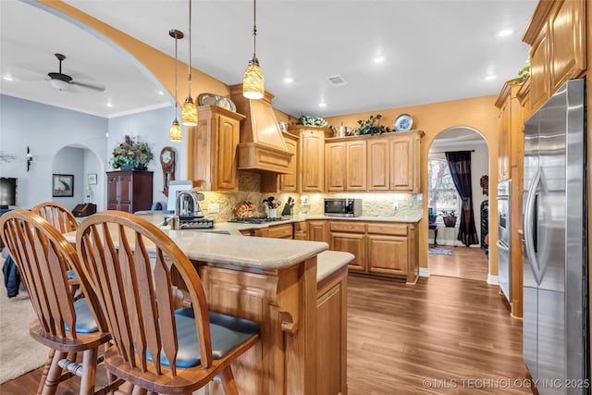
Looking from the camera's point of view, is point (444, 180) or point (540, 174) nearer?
point (540, 174)

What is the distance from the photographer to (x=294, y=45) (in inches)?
119

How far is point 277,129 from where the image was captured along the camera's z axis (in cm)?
437

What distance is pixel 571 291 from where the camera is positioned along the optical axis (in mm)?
1380

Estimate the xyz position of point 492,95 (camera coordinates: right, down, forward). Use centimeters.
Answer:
(290, -150, 431)

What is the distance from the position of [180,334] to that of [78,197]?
990 cm

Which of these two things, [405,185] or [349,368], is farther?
[405,185]

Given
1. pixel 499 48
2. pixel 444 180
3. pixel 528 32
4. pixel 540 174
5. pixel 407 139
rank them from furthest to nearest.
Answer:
pixel 444 180, pixel 407 139, pixel 499 48, pixel 528 32, pixel 540 174

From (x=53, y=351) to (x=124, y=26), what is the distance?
2.67 metres

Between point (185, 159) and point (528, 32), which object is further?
point (185, 159)

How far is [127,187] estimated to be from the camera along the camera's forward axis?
5871mm

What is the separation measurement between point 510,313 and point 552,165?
235 centimetres

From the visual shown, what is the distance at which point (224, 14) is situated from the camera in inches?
98.8

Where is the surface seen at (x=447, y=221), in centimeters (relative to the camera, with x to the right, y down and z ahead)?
(401, 64, 775)

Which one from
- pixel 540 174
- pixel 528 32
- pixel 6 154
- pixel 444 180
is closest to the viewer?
pixel 540 174

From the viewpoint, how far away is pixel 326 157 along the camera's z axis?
17.5 ft

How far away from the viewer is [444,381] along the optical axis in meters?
2.00

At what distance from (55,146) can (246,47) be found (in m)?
5.47

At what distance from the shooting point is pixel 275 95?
177 inches

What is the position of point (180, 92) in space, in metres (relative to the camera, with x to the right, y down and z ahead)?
(-1.31, -1.19, 3.33)

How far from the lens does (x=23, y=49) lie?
3.52 m

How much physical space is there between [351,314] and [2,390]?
2764mm

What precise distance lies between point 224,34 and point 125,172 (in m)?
4.28
